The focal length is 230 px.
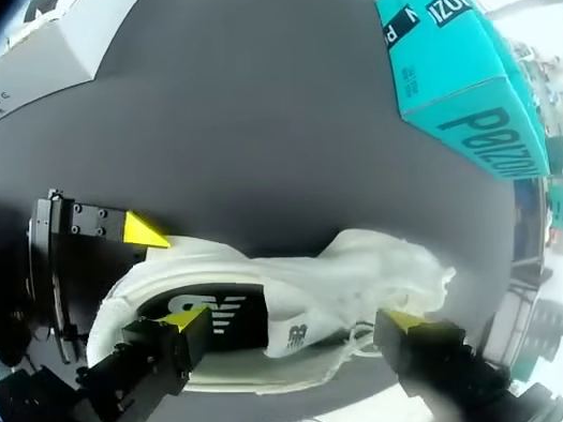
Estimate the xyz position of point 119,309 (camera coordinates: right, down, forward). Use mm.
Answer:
(-76, 43, 77)

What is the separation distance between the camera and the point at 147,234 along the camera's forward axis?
0.446ft

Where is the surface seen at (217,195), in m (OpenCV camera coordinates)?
(-0.053, -0.013, 0.182)

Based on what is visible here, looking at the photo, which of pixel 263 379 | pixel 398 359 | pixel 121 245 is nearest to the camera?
pixel 398 359

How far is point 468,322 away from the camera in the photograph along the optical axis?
0.312 metres

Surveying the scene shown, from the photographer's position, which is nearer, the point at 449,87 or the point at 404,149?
the point at 449,87

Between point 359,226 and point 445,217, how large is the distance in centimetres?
16.8

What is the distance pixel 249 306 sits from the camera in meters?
0.150

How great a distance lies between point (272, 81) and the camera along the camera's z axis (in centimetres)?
19.8

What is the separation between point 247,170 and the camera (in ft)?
0.621

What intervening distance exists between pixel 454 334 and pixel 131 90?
28.0cm

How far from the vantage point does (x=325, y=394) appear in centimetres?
20.7

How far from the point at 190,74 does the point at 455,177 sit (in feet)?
1.267

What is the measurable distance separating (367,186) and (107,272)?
265 mm

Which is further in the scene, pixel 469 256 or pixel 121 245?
pixel 469 256

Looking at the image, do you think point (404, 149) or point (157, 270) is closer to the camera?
point (157, 270)

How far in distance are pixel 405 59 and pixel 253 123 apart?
22.5 centimetres

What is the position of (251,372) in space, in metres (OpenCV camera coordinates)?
(-0.021, 0.099, 0.113)

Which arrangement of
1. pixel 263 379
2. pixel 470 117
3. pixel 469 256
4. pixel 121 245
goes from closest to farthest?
pixel 263 379 < pixel 121 245 < pixel 470 117 < pixel 469 256

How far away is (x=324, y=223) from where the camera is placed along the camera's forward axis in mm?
209

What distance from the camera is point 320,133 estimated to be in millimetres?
210

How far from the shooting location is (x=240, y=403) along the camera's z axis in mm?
177

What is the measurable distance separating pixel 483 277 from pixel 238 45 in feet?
1.926
